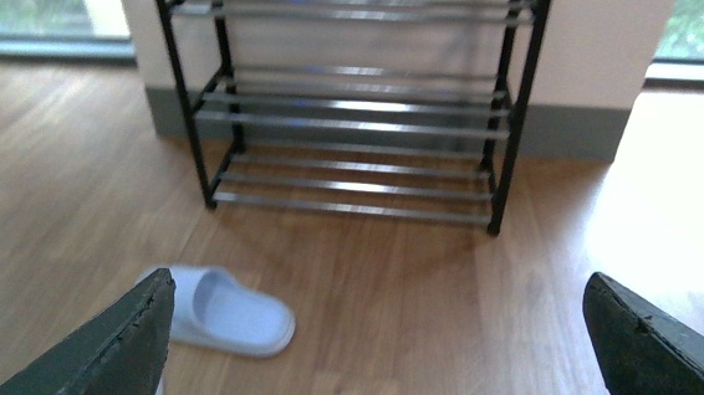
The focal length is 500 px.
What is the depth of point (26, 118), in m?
1.048
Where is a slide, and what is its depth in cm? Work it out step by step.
Location: (231, 312)
Edge pixels: (222, 351), (236, 279)
Apparent size = sqrt((236 - 222)**2 + (351 - 279)**2) = 73 px
Actual size ~ 9.7 cm
Depth = focal length * actual size / apparent size = 500 * 9.7 / 73 = 66.4 cm
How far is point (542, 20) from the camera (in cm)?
55.5
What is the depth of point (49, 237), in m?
0.803
